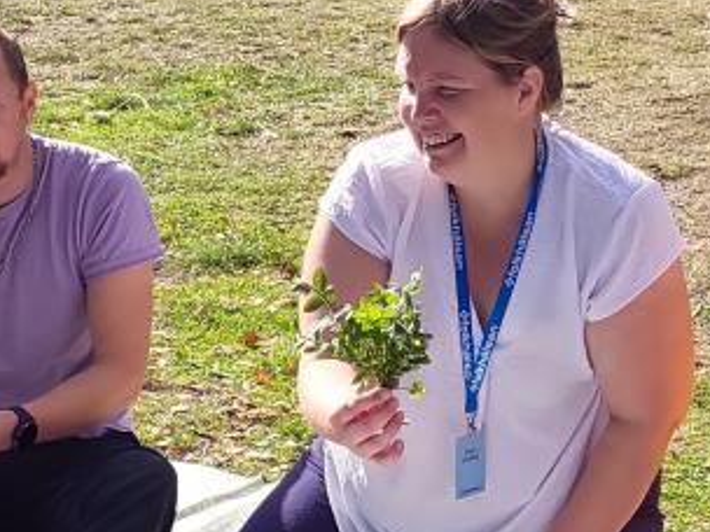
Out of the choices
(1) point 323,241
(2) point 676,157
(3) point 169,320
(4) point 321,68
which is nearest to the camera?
(1) point 323,241

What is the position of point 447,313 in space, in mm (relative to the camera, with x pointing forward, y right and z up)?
(3603, 175, -91)

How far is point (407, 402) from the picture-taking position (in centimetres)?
366

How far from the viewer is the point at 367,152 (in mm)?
3744

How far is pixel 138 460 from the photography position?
13.5ft

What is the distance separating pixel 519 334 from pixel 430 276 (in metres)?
0.22

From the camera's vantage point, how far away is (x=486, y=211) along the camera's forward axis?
3.62 m

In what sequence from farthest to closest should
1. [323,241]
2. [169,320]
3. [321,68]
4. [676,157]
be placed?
[321,68], [676,157], [169,320], [323,241]

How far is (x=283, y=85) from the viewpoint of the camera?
9091 millimetres

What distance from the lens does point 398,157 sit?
370 cm

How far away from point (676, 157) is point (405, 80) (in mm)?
4657

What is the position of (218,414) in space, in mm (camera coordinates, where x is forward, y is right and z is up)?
(5531, -396, -431)

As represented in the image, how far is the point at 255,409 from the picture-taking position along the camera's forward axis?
5.56 m

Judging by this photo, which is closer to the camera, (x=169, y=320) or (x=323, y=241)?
(x=323, y=241)

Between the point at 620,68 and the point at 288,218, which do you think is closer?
the point at 288,218

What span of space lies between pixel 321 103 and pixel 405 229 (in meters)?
5.16

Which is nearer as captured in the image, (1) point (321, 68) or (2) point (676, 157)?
(2) point (676, 157)

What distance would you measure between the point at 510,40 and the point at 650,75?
604cm

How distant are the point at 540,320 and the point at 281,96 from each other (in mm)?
5487

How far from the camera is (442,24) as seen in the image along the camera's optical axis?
3.39 metres

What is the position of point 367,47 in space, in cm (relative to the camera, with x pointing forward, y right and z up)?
(981, 7, 112)

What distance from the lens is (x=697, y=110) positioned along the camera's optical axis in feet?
28.3

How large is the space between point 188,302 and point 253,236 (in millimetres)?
641
